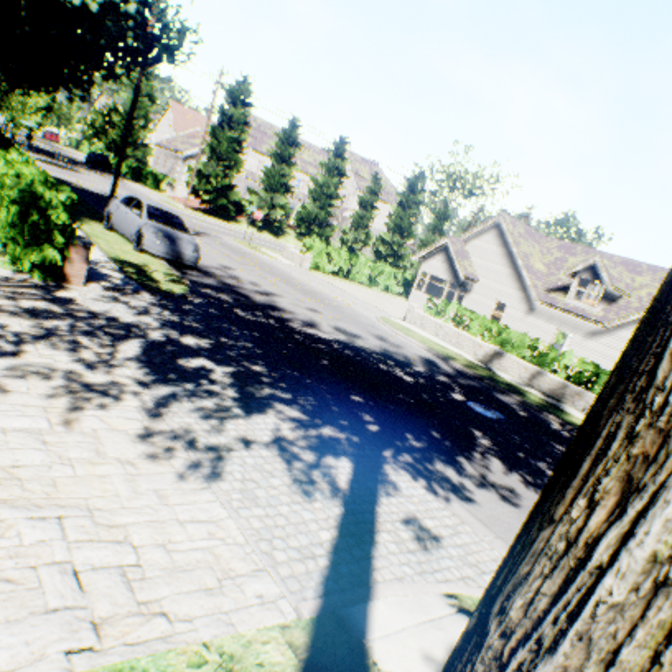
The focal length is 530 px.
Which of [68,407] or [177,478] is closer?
[177,478]

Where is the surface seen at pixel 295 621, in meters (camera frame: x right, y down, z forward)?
(-0.32, 2.34, 4.17)

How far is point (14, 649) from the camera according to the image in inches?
128

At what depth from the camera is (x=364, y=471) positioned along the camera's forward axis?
23.9 ft

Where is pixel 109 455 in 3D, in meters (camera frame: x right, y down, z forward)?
(-2.38, 1.29, 5.75)

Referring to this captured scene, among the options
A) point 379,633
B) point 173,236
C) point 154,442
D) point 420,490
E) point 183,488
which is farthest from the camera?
point 173,236

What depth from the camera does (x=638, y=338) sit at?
95 centimetres

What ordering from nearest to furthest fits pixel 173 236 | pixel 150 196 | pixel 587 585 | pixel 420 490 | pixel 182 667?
pixel 587 585, pixel 182 667, pixel 420 490, pixel 173 236, pixel 150 196

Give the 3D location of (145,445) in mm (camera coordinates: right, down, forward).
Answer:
(-2164, 1284, 6192)

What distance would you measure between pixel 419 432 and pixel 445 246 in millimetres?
28825

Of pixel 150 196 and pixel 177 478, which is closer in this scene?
pixel 177 478

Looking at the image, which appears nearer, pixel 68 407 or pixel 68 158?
pixel 68 407

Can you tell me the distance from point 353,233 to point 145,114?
34.8m

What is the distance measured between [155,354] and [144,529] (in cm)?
490

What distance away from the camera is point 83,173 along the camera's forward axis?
46.0 meters

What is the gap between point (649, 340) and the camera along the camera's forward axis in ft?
2.95

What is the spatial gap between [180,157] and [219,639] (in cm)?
6622

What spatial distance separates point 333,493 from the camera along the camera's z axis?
636 cm

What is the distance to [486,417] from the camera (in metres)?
13.0

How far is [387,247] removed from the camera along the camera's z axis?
63.1m

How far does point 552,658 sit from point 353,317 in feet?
68.6

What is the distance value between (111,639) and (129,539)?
110 cm

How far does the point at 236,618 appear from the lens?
4016 millimetres
